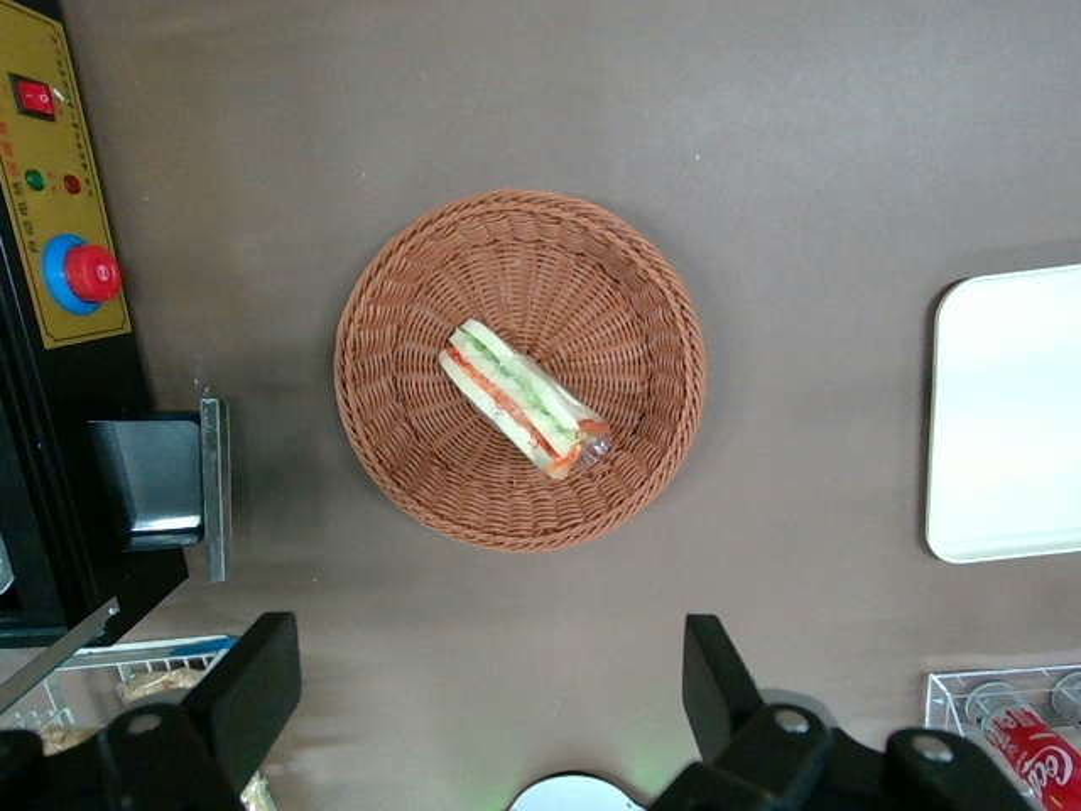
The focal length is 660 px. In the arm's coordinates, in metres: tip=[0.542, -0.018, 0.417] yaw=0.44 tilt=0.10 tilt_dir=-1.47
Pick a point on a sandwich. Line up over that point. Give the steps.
Sandwich: at (526, 401)
Going straight down, the gripper lands at: (543, 353)
Gap right in the image: about -0.010 m
Gap up in the image: about -0.022 m
Image right, in the arm's axes = (cos(yaw), sin(yaw)) = (cos(0.44), sin(0.44)) = (0.905, 0.426)
Image up, in the arm's axes = (-sin(yaw), cos(yaw)) = (-0.426, 0.905)
Move = gap right * image right + gap up * image up = -0.010 * (0.905, 0.426) + (-0.022) * (-0.426, 0.905) = (0.000, -0.024) m
New position = tip + move = (0.542, -0.018) + (0.000, -0.024) = (0.542, -0.042) m
Length of the move = sqrt(0.000^2 + (-0.024)^2) = 0.024 m
Lined up before moving (within 0.02 m)? 0.024 >= 0.02, so no
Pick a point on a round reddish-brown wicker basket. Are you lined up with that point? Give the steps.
Round reddish-brown wicker basket: at (387, 320)
Going straight down, the gripper lands at: (543, 353)
Gap right in the image: about -0.127 m
Gap up in the image: about 0.030 m
Image right, in the arm's axes = (cos(yaw), sin(yaw)) = (cos(0.44), sin(0.44)) = (0.905, 0.426)
Image up, in the arm's axes = (-sin(yaw), cos(yaw)) = (-0.426, 0.905)
Move = gap right * image right + gap up * image up = -0.127 * (0.905, 0.426) + 0.030 * (-0.426, 0.905) = (-0.128, -0.027) m
New position = tip + move = (0.542, -0.018) + (-0.128, -0.027) = (0.414, -0.045) m
Length of the move = sqrt((-0.128)^2 + (-0.027)^2) = 0.131 m
Lined up (within 0.02 m)? 0.131 >= 0.02, so no
